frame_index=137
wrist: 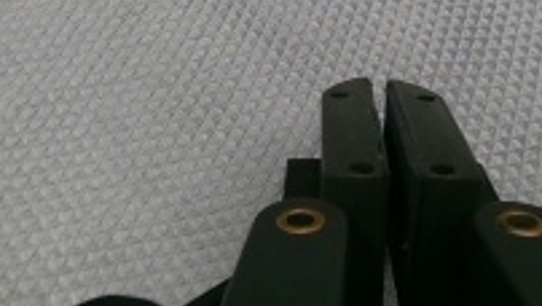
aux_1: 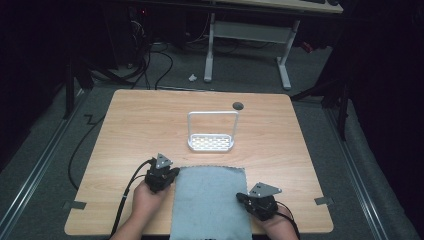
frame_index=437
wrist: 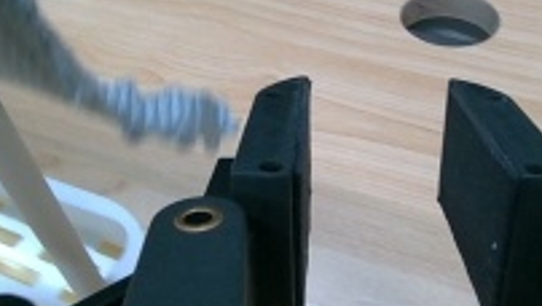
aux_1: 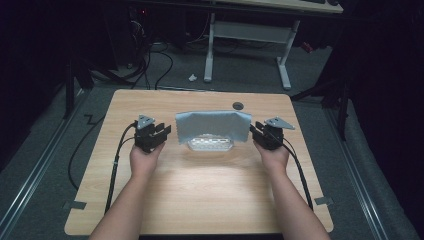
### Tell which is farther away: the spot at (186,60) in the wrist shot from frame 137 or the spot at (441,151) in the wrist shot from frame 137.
the spot at (186,60) in the wrist shot from frame 137

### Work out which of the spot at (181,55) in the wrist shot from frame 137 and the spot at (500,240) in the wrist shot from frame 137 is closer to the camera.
the spot at (500,240) in the wrist shot from frame 137

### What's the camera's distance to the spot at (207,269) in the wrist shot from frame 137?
10.1 cm

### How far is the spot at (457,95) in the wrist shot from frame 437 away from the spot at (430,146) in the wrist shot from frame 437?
13.5 cm

